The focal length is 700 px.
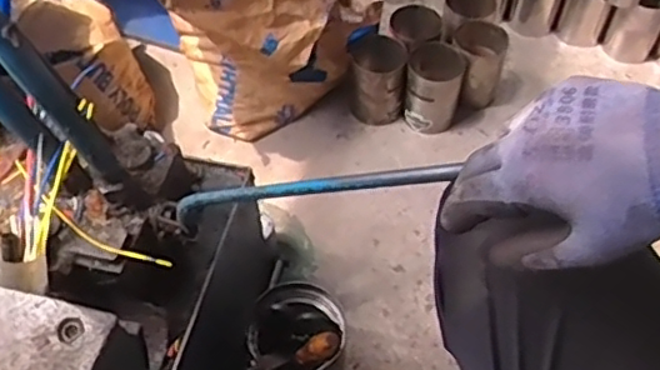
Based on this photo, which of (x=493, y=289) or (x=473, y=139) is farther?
(x=473, y=139)

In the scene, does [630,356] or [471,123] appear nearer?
[630,356]

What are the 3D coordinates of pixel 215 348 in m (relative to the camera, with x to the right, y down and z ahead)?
(-0.151, 0.216, 0.925)

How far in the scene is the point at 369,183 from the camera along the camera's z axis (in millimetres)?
515

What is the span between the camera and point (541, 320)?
1.647 feet

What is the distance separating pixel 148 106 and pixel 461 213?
2.898 ft

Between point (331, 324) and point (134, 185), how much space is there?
0.279 metres

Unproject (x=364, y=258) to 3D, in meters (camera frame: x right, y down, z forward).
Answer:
(0.053, 0.112, 1.070)

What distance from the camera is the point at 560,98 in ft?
1.250

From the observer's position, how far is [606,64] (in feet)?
4.192

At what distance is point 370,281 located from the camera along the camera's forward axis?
1043 mm

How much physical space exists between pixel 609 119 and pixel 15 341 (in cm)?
44.5

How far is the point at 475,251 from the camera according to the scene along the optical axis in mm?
536

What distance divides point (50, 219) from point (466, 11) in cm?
85.8

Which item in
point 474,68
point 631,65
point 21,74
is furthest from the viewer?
point 631,65

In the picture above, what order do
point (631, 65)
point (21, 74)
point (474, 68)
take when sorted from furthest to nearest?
1. point (631, 65)
2. point (474, 68)
3. point (21, 74)

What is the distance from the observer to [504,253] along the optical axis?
0.407 metres

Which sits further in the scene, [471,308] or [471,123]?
[471,123]

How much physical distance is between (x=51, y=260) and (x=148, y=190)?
0.115m

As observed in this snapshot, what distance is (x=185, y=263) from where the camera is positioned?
0.744m

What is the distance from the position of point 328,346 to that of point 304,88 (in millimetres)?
518

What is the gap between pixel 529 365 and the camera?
51.6 centimetres

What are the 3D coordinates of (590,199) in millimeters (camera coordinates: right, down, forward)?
(132, 7, 354)
